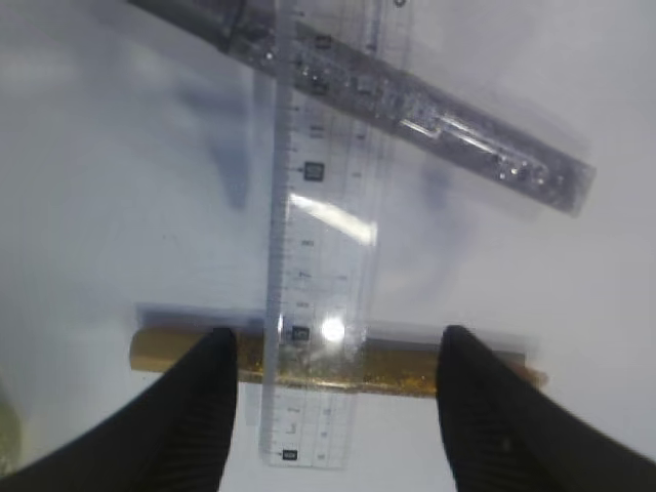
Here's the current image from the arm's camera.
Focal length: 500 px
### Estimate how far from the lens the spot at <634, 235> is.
It's about 14.7 cm away.

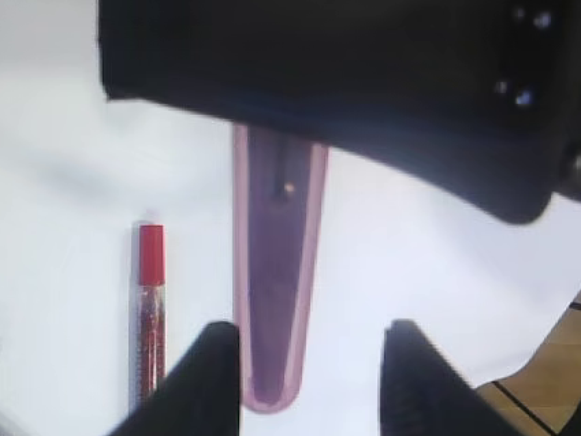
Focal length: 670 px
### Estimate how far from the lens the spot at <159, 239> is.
It's about 36.5 cm away.

